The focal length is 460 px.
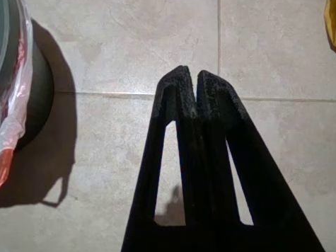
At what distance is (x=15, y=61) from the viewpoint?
1.243 ft

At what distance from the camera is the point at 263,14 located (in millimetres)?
662

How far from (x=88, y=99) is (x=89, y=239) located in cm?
19.0

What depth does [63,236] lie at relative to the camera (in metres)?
0.617

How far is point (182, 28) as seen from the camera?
65.4cm

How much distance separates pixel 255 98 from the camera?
2.121 ft

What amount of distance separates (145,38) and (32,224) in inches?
11.76

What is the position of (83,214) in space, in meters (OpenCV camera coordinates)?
(-0.116, 0.117, 0.621)

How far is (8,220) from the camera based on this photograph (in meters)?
0.615

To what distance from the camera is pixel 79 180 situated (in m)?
0.627

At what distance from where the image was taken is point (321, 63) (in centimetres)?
65.7

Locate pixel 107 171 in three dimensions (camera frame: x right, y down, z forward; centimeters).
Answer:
(-8.6, 6.1, 63.0)

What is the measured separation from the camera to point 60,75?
2.109 feet

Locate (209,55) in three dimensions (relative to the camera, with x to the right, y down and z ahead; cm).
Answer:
(5.7, -10.3, 65.2)

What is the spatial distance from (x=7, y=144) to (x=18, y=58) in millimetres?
73
